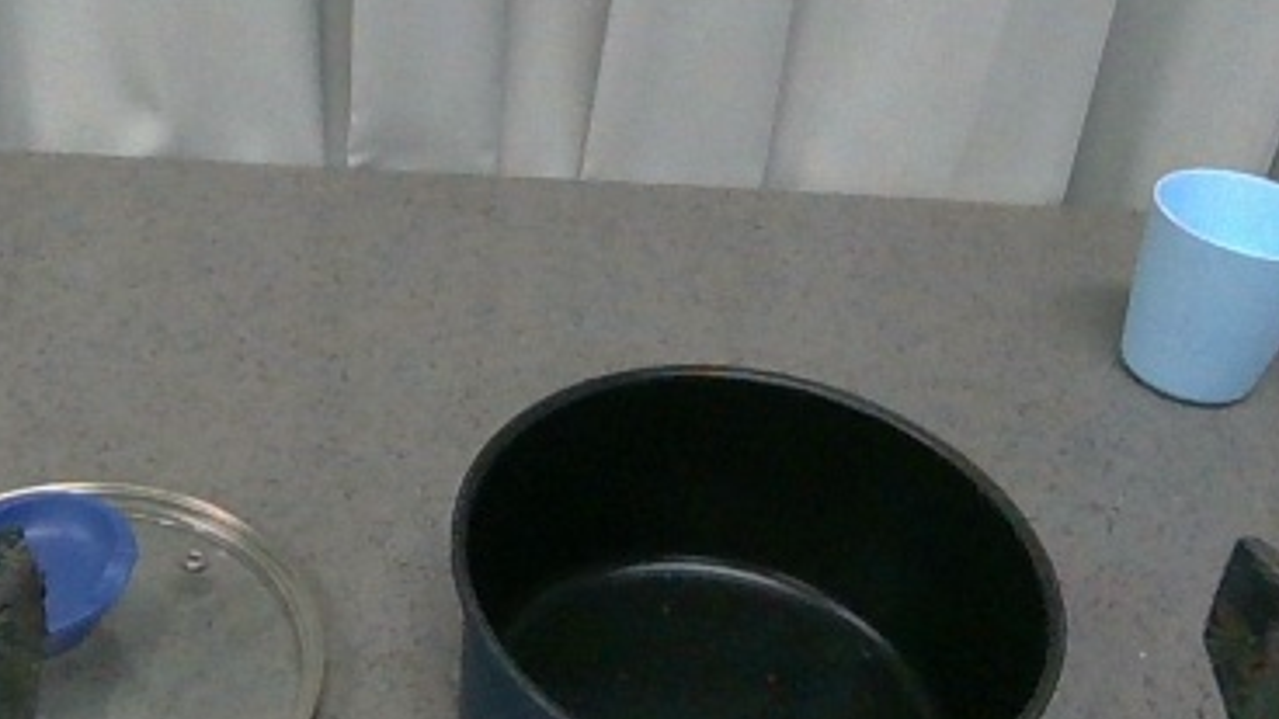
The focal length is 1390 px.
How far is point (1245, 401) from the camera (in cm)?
60.9
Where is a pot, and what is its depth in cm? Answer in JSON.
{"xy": [762, 633], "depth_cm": 46.4}
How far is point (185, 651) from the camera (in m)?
0.449
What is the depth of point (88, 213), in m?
0.683
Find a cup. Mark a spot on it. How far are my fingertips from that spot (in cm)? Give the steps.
Where the fingertips would meet: pixel (628, 575), depth ≈ 10.2 cm
Cup: pixel (1235, 251), depth ≈ 55.7 cm
Ahead = object depth - fingertip depth = 55.7 - 10.2 = 45.5 cm
Right of the fingertips ≈ 29.2 cm
Down from the fingertips ≈ -4.8 cm
Straight-line distance = √(ahead² + right² + down²) = √(45.5² + 29.2² + (-4.8)²) = 54.3 cm
